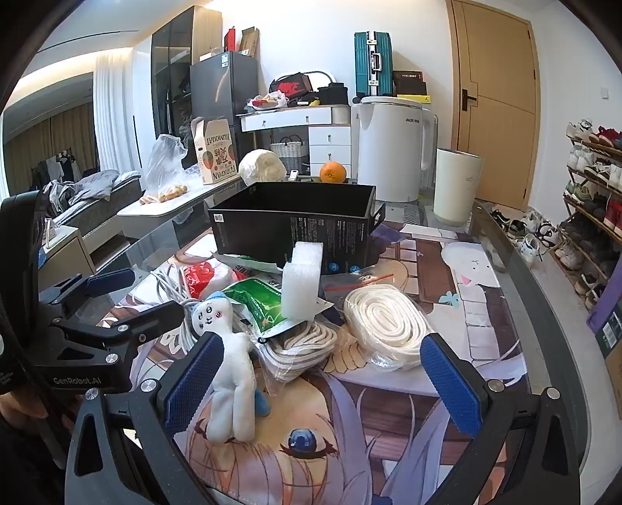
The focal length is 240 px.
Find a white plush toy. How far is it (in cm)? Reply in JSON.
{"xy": [232, 418], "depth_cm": 11.3}
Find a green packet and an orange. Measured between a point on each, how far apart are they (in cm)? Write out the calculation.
Green packet: at (255, 297), depth ≈ 18.1 cm
Orange: at (333, 172), depth ≈ 53.0 cm
Offset in the image plane ≈ 26.1 cm
Depth offset = 53.0 − 18.1 = 34.9 cm
Straight-line distance = √(offset in the image plane² + depth offset²) = √(26.1² + 34.9²) = 43.6 cm
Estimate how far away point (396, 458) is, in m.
0.106
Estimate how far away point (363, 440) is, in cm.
11.9
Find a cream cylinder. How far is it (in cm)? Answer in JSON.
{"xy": [458, 171], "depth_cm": 31.4}
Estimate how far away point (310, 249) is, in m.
0.191
